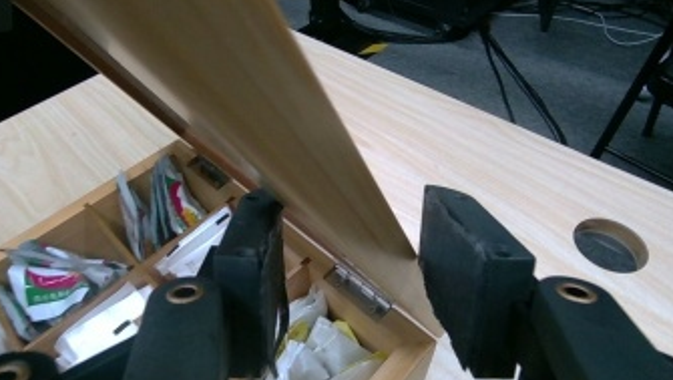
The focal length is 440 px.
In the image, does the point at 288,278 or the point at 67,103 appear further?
the point at 67,103

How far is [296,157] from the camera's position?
0.200ft

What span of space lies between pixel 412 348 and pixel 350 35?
65.47 inches

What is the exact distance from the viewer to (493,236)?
0.08 meters

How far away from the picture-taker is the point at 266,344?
0.07 m

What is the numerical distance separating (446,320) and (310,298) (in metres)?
0.17

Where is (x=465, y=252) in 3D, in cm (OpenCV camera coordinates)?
(2.2, 1.1, 7.8)

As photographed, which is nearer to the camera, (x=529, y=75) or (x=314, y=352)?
(x=314, y=352)

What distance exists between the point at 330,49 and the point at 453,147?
0.721 ft

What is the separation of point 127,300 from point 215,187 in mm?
87

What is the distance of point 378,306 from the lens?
228 millimetres

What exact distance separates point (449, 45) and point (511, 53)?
22.9 cm

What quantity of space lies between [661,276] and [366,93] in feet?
0.99

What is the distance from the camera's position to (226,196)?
0.28 meters

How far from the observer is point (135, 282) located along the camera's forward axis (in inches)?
9.70

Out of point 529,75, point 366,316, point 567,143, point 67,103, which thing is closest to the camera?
point 366,316

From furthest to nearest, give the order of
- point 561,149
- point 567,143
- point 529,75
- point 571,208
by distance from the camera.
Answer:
point 529,75 → point 567,143 → point 561,149 → point 571,208

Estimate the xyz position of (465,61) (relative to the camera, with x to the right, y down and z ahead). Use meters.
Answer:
(0.472, -0.475, 1.635)

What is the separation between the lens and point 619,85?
150.0 cm

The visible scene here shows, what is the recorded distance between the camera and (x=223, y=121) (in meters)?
0.05

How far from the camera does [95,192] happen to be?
28.6 centimetres

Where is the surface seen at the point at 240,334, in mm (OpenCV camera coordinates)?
(-16, 24, 73)

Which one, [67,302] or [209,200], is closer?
[67,302]
